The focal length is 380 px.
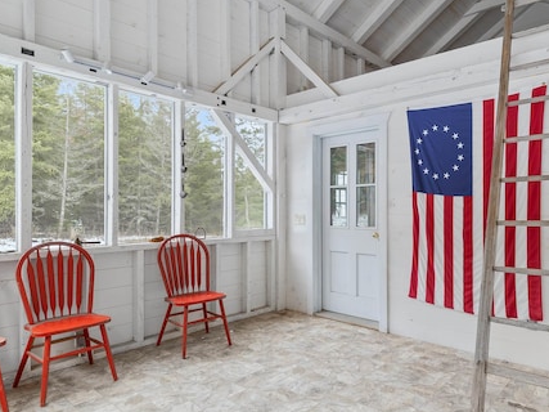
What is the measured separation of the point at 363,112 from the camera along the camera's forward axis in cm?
410

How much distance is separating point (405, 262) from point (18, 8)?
3874 mm

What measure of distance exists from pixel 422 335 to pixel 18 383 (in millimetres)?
3321

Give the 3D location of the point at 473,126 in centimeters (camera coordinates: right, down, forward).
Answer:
(176, -70, 320)

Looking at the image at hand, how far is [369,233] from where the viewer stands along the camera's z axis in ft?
13.7

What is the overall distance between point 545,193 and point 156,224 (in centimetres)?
350

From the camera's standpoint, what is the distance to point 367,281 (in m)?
4.24

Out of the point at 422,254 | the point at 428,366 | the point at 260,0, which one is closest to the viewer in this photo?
the point at 428,366

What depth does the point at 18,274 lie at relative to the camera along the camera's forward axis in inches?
115

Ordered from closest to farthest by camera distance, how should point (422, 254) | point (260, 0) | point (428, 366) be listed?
point (428, 366) → point (422, 254) → point (260, 0)

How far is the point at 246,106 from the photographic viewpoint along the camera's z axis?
4.50m

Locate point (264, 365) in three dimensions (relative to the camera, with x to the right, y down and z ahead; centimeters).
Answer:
(-7, 130, 319)

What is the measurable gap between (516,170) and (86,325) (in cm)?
347

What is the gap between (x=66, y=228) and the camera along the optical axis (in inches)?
135

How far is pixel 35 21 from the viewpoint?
324 cm

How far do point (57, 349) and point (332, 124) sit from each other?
338cm

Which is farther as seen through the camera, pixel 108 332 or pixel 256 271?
pixel 256 271

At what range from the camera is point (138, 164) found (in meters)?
3.84

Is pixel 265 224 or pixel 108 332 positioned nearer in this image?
pixel 108 332

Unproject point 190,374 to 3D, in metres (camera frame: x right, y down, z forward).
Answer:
(-0.63, 1.31, 3.10)

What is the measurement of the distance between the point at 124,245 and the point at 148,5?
226 cm

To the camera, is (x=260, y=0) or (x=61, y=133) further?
(x=260, y=0)

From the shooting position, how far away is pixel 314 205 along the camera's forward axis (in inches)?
182
